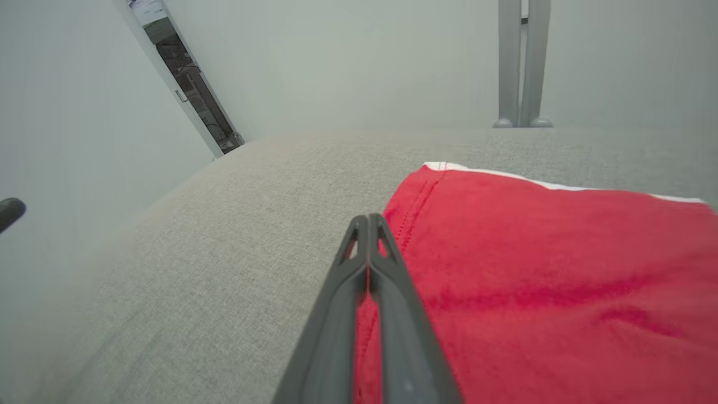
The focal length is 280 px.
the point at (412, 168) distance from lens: 287 millimeters
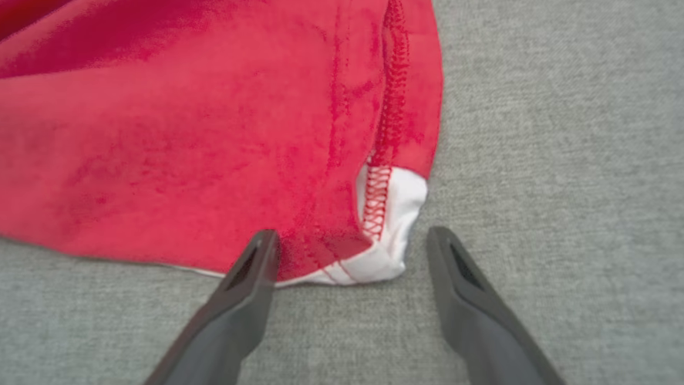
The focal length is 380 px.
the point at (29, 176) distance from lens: 124 millimeters
